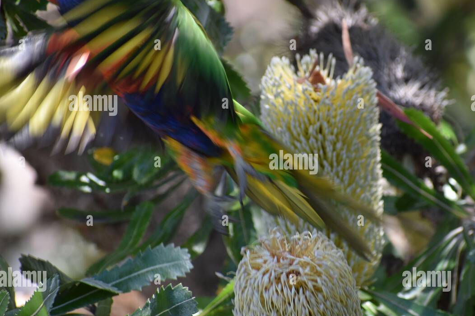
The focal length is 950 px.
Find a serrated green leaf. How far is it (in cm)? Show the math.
Pixel: (128, 276)
Edges: (53, 308), (189, 254)
Size in the image = √((189 - 53)² + (308 - 254)²) = 146 px
Physical size ≈ 8.0 cm
Distance = focal length × physical size / size in the image = 950 × 8.0 / 146 = 52.1 cm
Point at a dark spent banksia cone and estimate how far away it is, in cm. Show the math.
Pixel: (383, 66)
Edges: (322, 6), (435, 121)
Size in the image = √((435 - 322)² + (121 - 6)²) = 161 px
Physical size ≈ 11.6 cm
Distance = focal length × physical size / size in the image = 950 × 11.6 / 161 = 68.4 cm
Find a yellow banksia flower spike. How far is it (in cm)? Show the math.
Pixel: (331, 139)
Edges: (303, 57), (375, 268)
Size in the image = √((375 - 303)² + (268 - 57)²) = 223 px
Physical size ≈ 13.0 cm
Distance = focal length × physical size / size in the image = 950 × 13.0 / 223 = 55.4 cm
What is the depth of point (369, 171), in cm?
55.5
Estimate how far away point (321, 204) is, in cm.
49.8
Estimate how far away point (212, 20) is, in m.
0.573
